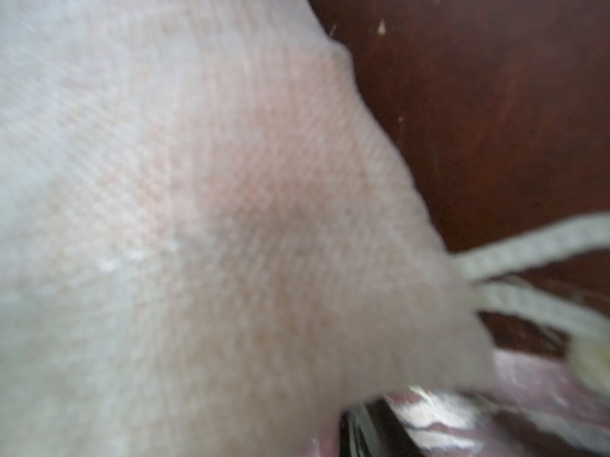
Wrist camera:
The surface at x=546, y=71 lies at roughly 5.0cm from the camera.
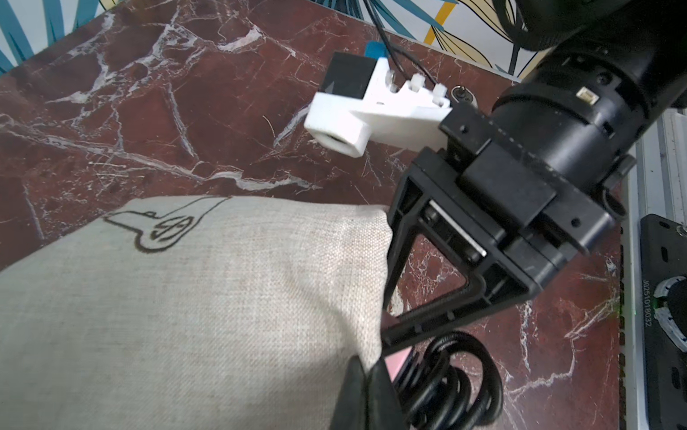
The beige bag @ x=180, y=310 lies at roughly 12.6cm from the camera.
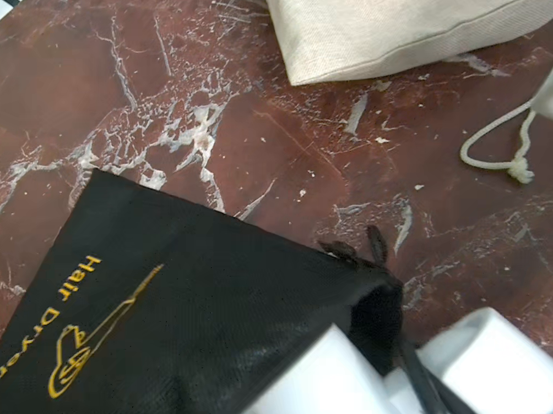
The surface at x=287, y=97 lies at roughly 30.9cm from the camera.
